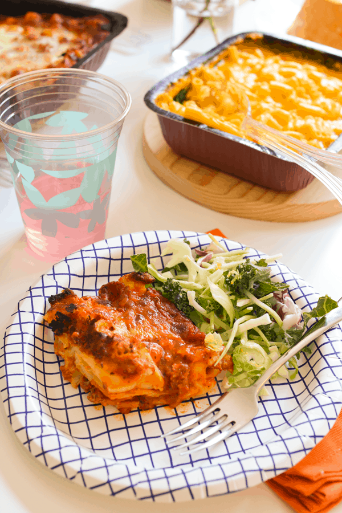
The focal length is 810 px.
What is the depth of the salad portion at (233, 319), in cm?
54.1
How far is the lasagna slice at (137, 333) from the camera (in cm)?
50.3
